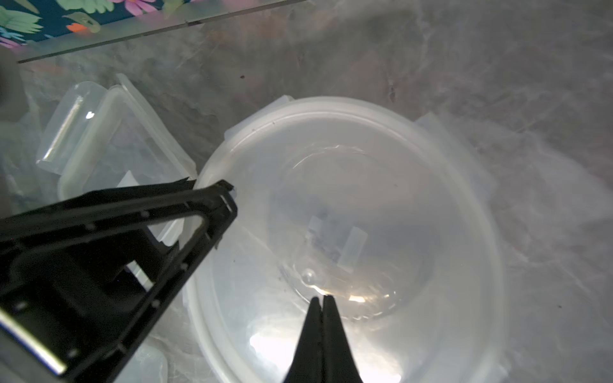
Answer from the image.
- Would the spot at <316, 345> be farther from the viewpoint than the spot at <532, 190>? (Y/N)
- N.
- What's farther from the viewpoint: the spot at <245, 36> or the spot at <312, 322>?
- The spot at <245, 36>.
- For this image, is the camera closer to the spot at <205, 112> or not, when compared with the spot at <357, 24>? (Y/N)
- N.
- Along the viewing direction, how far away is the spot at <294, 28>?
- 196mm.
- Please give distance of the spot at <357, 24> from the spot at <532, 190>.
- 175mm.
